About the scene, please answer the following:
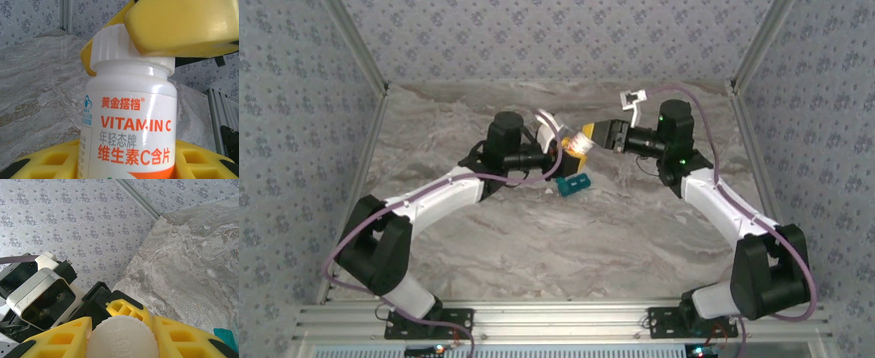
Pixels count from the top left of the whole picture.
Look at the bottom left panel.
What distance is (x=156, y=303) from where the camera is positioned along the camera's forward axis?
1.526 feet

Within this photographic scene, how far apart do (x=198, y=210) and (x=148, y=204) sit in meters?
0.30

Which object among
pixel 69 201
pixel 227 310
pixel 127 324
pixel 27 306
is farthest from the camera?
pixel 69 201

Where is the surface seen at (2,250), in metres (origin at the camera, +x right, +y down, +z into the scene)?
(-0.487, -0.074, 0.596)

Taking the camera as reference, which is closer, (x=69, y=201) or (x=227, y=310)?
(x=227, y=310)

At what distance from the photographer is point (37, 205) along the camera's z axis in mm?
620

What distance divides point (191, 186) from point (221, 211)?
0.15m

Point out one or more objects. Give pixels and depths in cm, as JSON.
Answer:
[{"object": "cap", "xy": [123, 337], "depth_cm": 7.7}]

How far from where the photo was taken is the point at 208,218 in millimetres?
479

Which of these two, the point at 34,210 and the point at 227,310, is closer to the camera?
the point at 227,310

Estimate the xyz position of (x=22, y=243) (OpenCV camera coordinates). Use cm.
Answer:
(-41.9, -10.8, 62.2)

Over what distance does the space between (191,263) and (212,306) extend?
5.95 inches

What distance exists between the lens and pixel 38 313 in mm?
120

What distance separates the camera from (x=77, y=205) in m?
0.68

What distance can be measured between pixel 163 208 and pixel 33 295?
0.78 m

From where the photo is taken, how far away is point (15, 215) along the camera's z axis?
23.28 inches

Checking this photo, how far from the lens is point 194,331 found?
0.224 ft

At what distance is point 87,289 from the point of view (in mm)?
775
